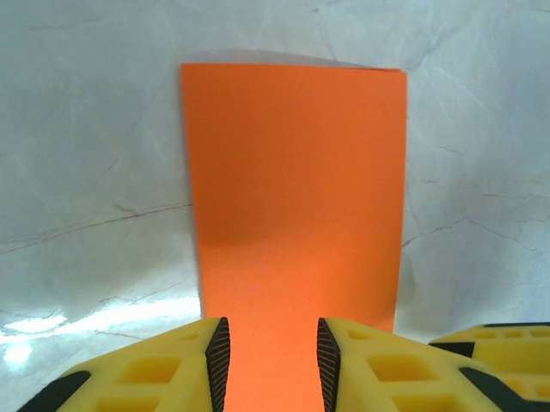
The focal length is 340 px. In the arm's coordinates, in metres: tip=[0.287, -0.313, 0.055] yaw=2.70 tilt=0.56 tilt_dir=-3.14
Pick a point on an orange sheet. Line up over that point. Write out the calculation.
Orange sheet: pixel (296, 146)
Spot straight below the gripper: (223, 284)
Offset right in the image ≈ 0.030 m
Offset up in the image ≈ 0.049 m
Image right, in the arm's axes = (cos(yaw), sin(yaw)) = (cos(2.70), sin(2.70)) = (-0.904, 0.427)
Image up, in the arm's axes = (-sin(yaw), cos(yaw)) = (-0.427, -0.904)
Move = offset right · image right + offset up · image up = 0.030 · (-0.904, 0.427) + 0.049 · (-0.427, -0.904) = (-0.048, -0.031) m
Goal = tip + move = (0.287, -0.313) + (-0.048, -0.031) = (0.239, -0.344) m
Length of the move = √((-0.048)² + (-0.031)²) = 0.057 m
Lined up before the move (within 0.02 m)? 0.057 ≥ 0.02, so no
